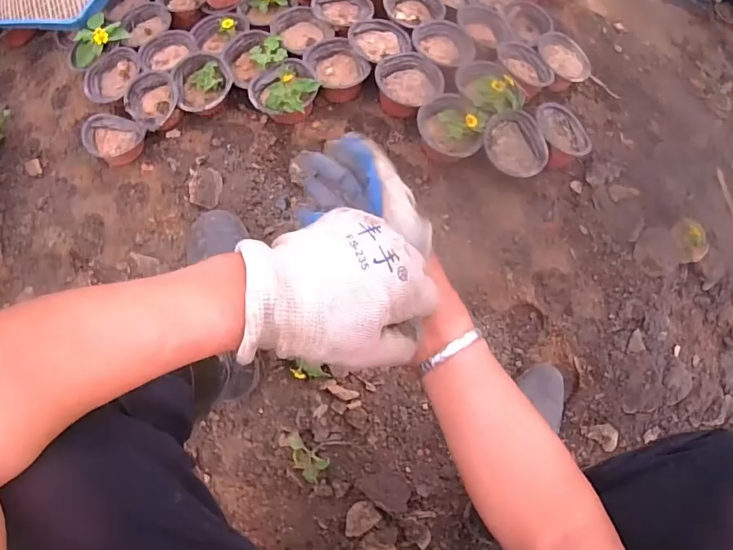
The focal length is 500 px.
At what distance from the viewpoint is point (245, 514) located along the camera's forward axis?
61.1 cm

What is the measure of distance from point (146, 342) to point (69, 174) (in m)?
0.678

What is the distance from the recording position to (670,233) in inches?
27.81

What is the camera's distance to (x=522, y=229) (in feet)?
2.394

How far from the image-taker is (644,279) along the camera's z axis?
28.21 inches

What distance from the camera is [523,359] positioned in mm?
676

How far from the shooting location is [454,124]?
682 millimetres

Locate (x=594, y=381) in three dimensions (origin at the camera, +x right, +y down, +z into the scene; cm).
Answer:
(33.6, 14.3, 66.8)

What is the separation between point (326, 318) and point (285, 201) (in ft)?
1.606

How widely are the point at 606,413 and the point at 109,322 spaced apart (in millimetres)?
679

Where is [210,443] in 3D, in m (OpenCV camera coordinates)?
(-0.211, 0.226, 0.632)

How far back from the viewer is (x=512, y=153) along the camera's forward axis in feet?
2.329

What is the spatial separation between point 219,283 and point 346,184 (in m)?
0.239

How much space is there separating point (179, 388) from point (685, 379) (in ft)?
2.319

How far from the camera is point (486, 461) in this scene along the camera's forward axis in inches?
12.52

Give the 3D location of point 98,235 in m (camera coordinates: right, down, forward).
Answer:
(-0.415, -0.074, 0.706)

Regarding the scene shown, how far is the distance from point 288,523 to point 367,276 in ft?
1.613

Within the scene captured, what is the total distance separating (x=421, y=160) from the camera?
75.5 cm
